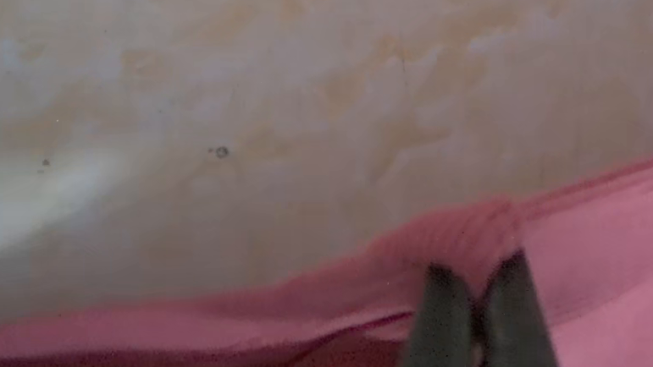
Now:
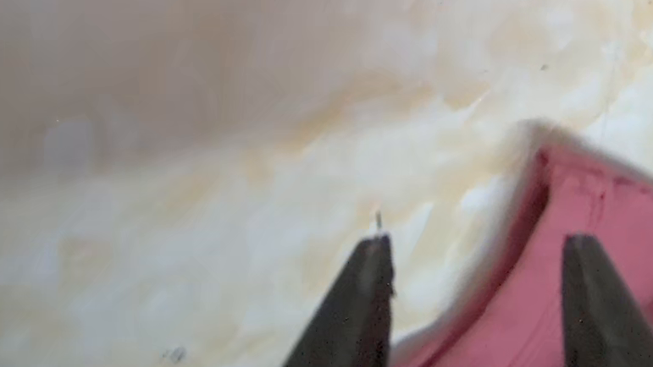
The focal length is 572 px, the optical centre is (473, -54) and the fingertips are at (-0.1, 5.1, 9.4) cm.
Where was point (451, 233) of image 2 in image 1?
[458, 72]
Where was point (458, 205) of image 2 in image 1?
[465, 49]
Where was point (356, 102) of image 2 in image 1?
out of view
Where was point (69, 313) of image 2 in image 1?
[131, 109]
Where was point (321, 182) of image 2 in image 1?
[345, 21]
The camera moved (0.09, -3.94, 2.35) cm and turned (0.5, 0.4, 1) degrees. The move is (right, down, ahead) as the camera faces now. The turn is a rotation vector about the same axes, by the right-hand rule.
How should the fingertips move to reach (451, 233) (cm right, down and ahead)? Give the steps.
In image 1: (458, 72)
Lens distortion: small
With the camera's turn undone = (458, 72) rotated by (-0.5, -0.4, -1) degrees = (456, 78)
Shift in y = 78 - 233 = -155 px
Pixels from centre = 78 - (-54) = 132 px
Depth = (focal length * move down - pixels from centre * move ahead) / shift = (572 * (-3.94) - 132 * 2.35) / (-155) = (-2253.68 - 310.2) / (-155) = -2563.88 / (-155) = 16.5 cm
Right of the camera ≈ -0.7 cm
Down from the camera ≈ 7.8 cm
Offset = (right, down, depth) - fingertips = (-0.7, 7.8, 16.5) - (-0.1, 5.1, 9.4) = (-0.6, 2.7, 7.1) cm
Between the fingers? no
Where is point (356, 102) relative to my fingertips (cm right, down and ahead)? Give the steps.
In image 1: out of view, so can't triangulate
Depth by eye ≈ 17.8 cm
Right of the camera ≈ -3.6 cm
Down from the camera ≈ 4.6 cm
Offset = (right, down, depth) - fingertips = (-3.6, 4.6, 17.8) - (-0.1, 5.1, 9.4) = (-3.5, -0.5, 8.4) cm
Between the fingers? no
